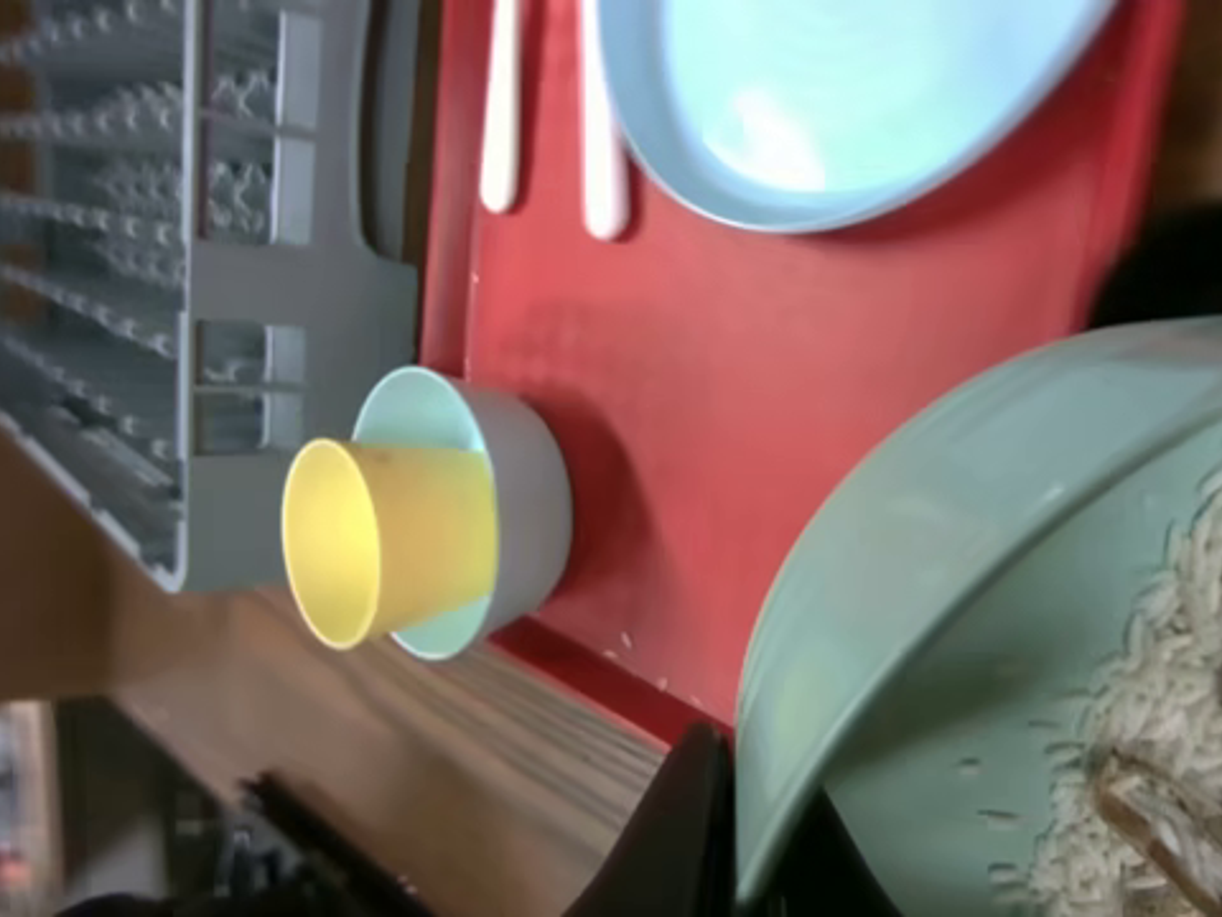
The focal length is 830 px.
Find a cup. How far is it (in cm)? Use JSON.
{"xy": [390, 523], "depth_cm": 27.8}
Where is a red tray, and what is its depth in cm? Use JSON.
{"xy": [719, 352], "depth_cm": 28.9}
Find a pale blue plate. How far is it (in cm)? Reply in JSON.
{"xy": [808, 105], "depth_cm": 25.7}
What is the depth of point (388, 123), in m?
0.392
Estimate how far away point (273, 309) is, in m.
0.371
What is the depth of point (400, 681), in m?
0.451
